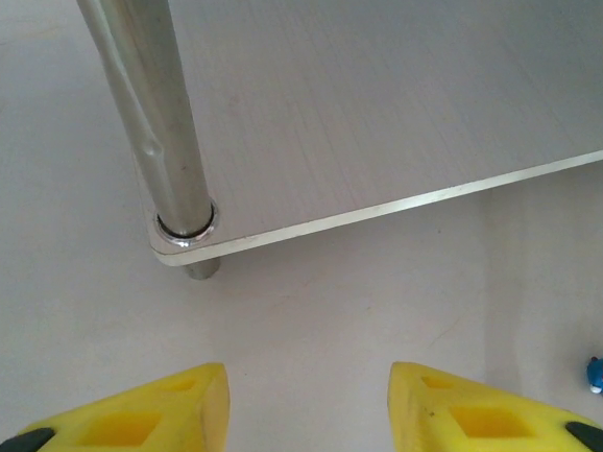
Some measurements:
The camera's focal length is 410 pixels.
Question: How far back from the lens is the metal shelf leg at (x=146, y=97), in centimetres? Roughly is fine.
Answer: 12 cm

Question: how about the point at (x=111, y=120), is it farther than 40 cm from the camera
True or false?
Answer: false

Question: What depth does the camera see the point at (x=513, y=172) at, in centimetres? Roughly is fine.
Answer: 25 cm

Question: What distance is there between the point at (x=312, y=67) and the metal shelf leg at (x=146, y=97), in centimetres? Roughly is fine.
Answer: 16 cm

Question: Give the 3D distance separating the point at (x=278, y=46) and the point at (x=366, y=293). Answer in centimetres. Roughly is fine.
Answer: 17 cm

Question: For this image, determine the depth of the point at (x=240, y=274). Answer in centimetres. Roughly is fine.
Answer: 26 cm

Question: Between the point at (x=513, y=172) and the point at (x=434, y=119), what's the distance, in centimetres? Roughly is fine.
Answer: 6 cm

